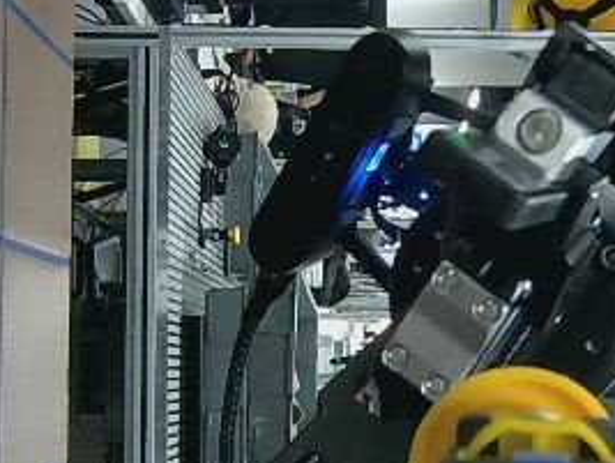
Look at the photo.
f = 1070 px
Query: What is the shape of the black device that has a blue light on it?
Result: It is elongated with rounded ends.
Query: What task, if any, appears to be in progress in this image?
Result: No particular task is evident, as the view shows only equipment and its surroundings.
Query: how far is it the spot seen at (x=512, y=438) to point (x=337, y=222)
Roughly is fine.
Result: 15 centimeters
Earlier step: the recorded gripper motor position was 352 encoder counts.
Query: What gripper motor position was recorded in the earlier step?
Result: The recorded gripper motor position was 352 encoder counts.
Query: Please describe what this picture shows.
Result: The picture shows a sideways view of a workspace with a black device bearing a blue light, a metal plate fastened with bolts, a curved yellow part, and metal framing beside a light-coloured surface with blue lines.
